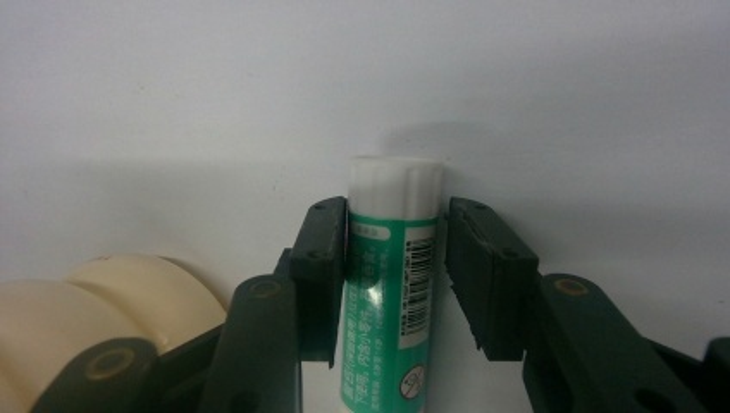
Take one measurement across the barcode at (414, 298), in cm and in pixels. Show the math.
Physical span: about 2.2 cm
Edges: (412, 333), (420, 239)
Span in pixels = sqrt((420 - 412)^2 + (333 - 239)^2) = 94 px
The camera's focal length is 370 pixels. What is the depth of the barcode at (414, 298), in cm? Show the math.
Depth = focal length * physical span / span in pixels = 370 * 2.2 / 94 = 8.7 cm
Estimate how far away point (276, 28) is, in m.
0.117
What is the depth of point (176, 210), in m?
0.145
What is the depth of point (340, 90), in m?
0.113
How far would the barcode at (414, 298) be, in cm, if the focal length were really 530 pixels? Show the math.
Depth = focal length * physical span / span in pixels = 530 * 2.2 / 94 = 12.4 cm
